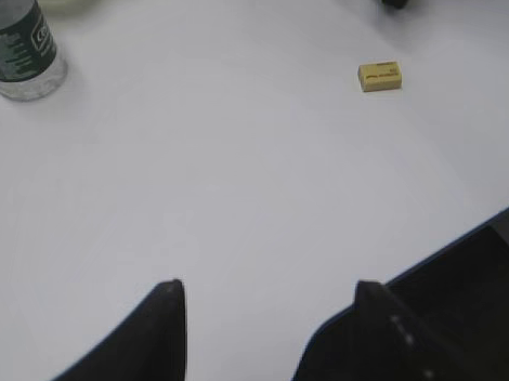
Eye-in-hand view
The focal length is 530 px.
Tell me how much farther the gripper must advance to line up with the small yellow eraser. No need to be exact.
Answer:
34 cm.
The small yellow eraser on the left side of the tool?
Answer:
No.
